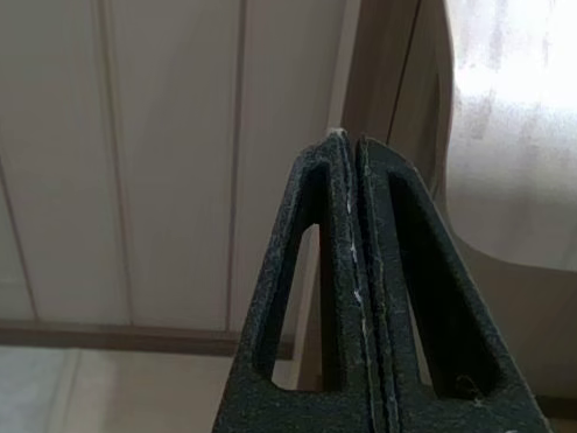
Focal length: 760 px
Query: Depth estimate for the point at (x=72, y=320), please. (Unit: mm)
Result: About 1025 millimetres from the camera.
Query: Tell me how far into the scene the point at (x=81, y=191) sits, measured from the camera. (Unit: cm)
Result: 81.9 centimetres from the camera.
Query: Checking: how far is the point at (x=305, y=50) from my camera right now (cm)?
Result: It's about 66.2 centimetres away.
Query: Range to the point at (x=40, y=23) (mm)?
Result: Somewhere near 646 millimetres.
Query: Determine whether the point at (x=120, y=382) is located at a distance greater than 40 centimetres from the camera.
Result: yes
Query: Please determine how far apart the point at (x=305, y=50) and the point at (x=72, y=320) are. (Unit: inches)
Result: Straight line: 21.8 inches.
